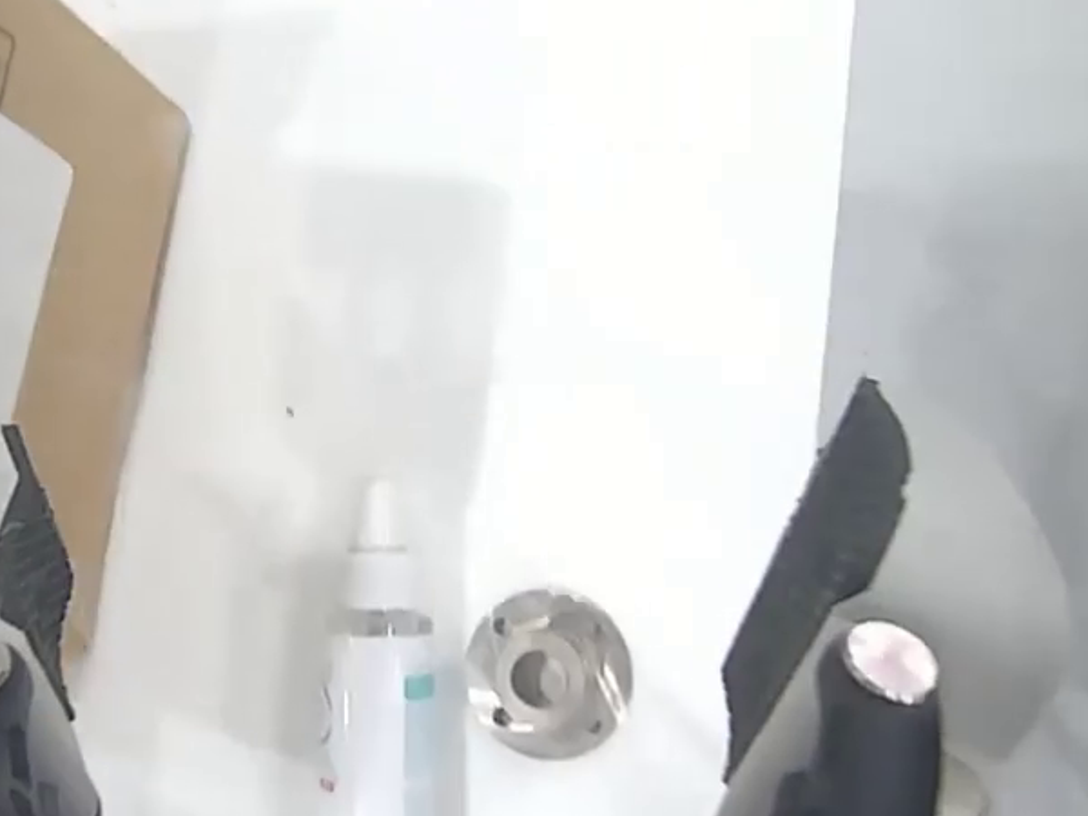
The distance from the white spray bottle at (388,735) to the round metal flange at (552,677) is 6 cm.
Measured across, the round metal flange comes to 5 cm.
